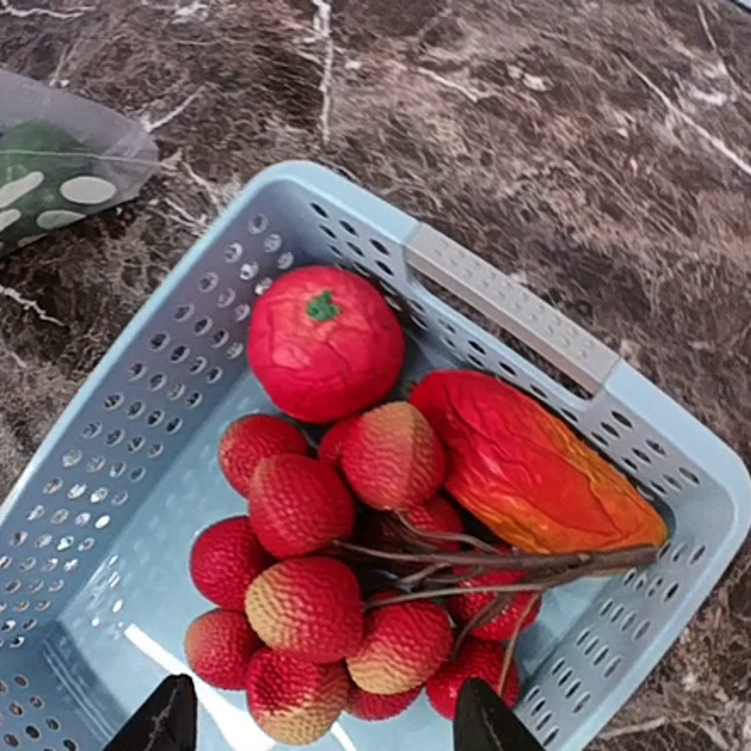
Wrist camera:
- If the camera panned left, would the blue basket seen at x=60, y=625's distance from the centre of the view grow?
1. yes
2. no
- 2. no
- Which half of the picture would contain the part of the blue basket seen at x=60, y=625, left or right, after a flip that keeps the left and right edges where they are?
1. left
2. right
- 1. left
